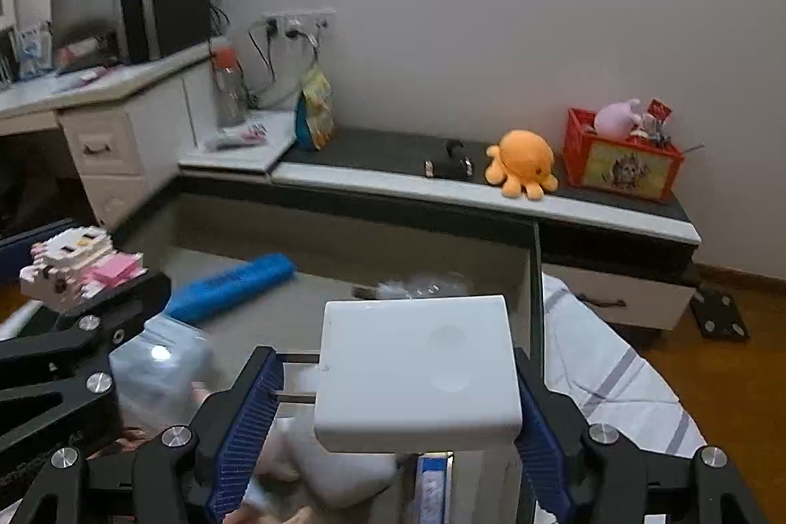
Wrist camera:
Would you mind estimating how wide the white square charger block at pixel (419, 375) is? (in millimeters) About 48 millimeters.
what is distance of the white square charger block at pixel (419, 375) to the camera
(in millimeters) Looks like 95 millimeters.
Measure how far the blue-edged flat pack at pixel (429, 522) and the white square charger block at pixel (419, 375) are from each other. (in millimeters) I get 94 millimeters.
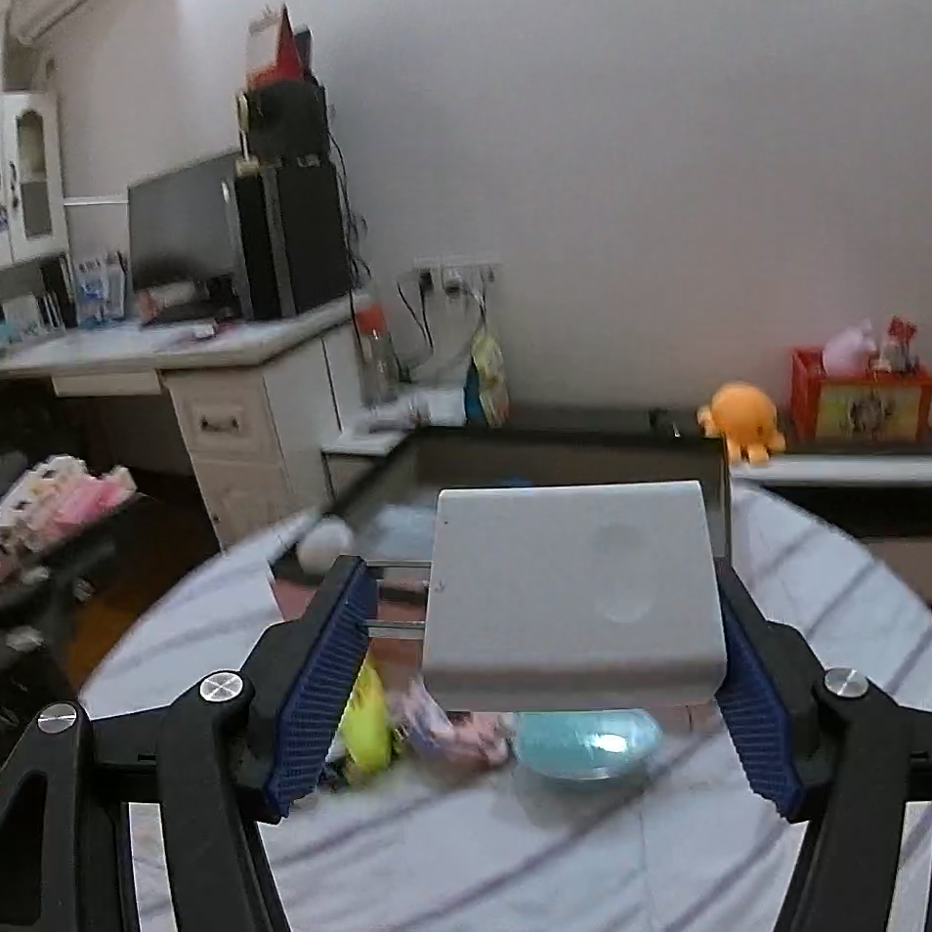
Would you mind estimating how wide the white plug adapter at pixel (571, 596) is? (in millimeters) About 48 millimeters.
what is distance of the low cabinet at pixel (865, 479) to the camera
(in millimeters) Looks like 1072 millimeters.
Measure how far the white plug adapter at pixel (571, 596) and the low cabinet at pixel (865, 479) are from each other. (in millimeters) I get 1190 millimeters.
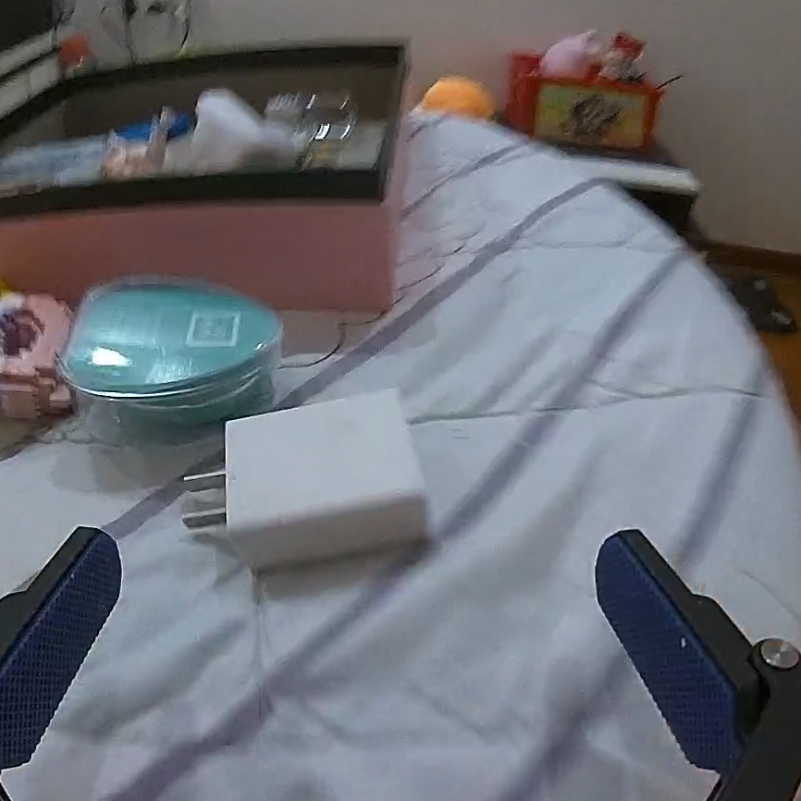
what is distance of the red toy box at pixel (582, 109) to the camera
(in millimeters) Looks like 1065 millimeters.
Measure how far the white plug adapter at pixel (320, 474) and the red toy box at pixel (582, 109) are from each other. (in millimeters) I get 1207 millimeters.
